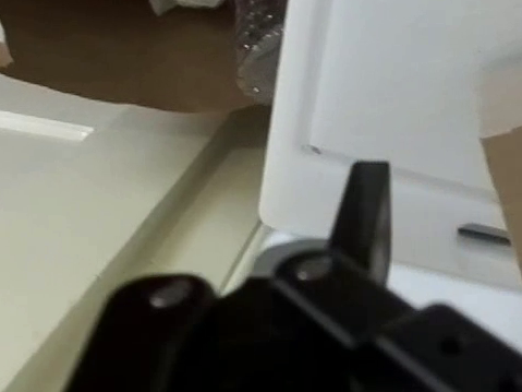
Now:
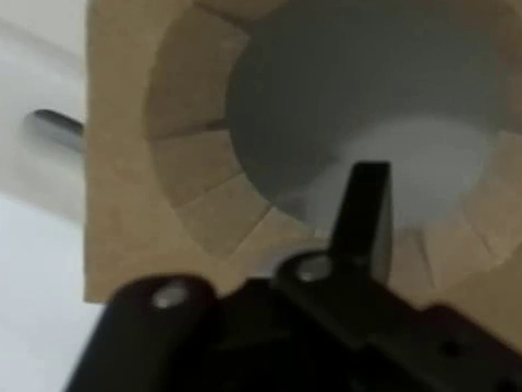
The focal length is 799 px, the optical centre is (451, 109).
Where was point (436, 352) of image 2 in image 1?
on the gripper
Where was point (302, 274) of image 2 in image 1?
on the gripper
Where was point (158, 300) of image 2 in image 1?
on the gripper
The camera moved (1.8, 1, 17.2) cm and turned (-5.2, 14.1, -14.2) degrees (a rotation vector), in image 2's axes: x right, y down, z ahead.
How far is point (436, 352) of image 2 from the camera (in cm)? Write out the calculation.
In image 1: it moves with the camera, so can't triangulate
Depth: about 9.0 cm
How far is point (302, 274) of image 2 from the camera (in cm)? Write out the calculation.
In image 1: it moves with the camera, so can't triangulate
Depth: about 11.3 cm
